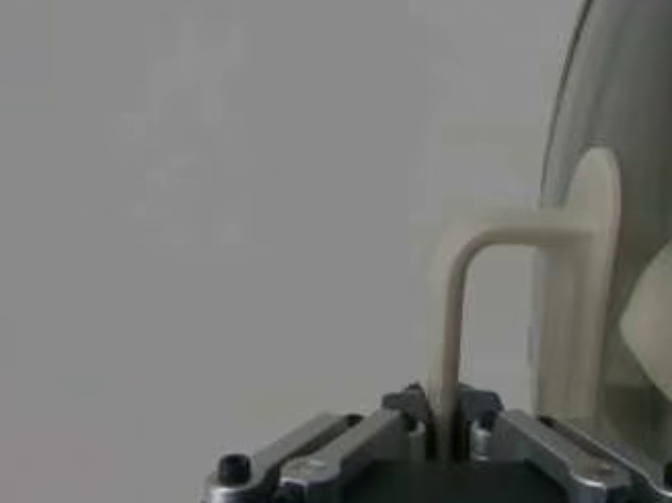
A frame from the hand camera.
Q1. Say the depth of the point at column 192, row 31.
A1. approx. 17 inches

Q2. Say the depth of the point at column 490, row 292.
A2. approx. 19 inches

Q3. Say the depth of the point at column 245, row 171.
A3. approx. 18 inches

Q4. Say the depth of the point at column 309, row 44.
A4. approx. 17 inches

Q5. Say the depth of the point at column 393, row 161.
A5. approx. 18 inches

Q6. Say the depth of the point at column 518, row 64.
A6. approx. 17 inches

